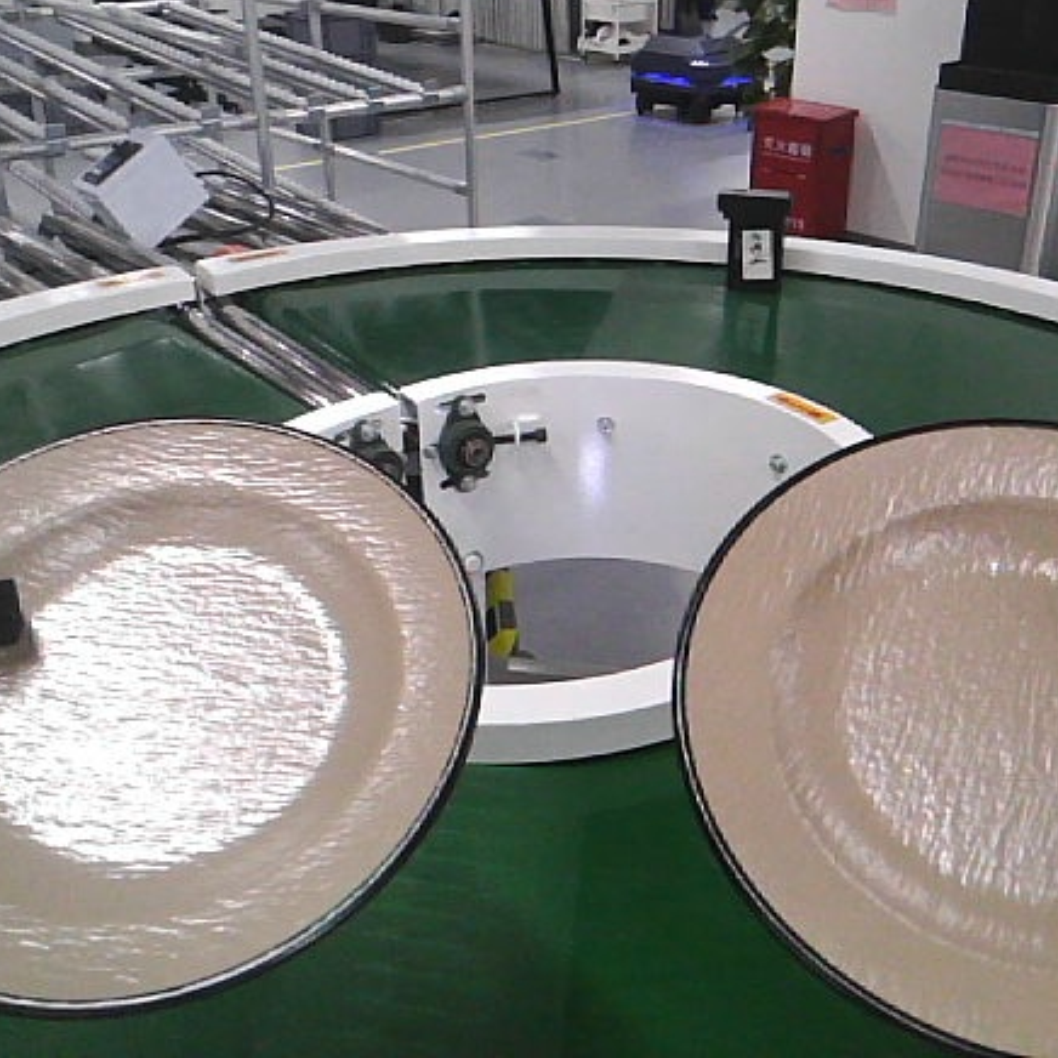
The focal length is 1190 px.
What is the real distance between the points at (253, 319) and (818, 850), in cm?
140.6
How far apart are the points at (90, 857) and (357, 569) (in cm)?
13.5
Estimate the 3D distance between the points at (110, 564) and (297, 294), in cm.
122.6
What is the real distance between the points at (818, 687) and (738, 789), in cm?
5.5
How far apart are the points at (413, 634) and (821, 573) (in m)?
0.151
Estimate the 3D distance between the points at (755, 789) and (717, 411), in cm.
89.4
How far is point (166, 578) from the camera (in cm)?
46.5
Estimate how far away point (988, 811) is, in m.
0.379
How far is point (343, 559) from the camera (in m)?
0.463
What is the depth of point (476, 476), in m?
1.282
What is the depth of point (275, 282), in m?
1.639
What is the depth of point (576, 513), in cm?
134.9
